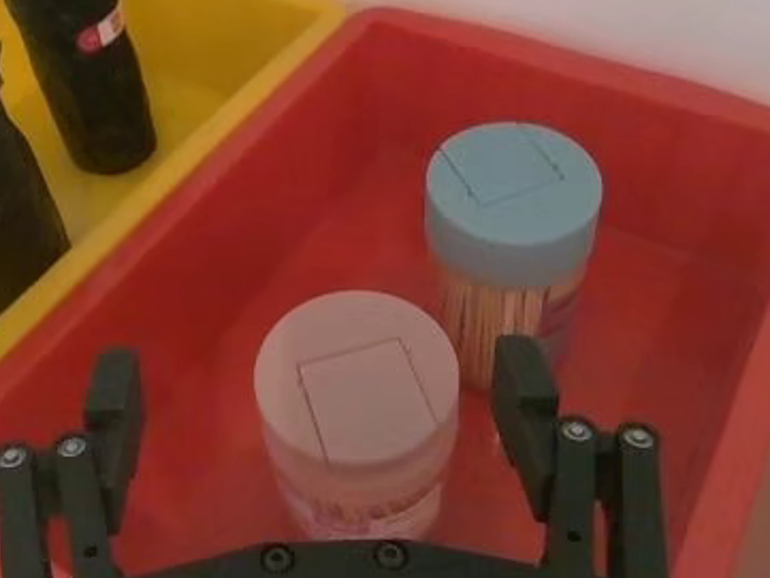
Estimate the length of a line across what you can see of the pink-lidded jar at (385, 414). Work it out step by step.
Actual size ≈ 4.5 cm
Edge pixels: (261, 414), (457, 414)
Apparent size = 457 - 261 = 196 px
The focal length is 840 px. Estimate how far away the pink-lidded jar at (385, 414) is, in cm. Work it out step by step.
Depth = focal length * actual size / apparent size = 840 * 4.5 / 196 = 19.3 cm
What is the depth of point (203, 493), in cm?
26.8
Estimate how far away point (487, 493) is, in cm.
25.6
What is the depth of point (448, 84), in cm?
32.0
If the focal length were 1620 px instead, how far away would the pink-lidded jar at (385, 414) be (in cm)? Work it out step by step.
Depth = focal length * actual size / apparent size = 1620 * 4.5 / 196 = 37.2 cm
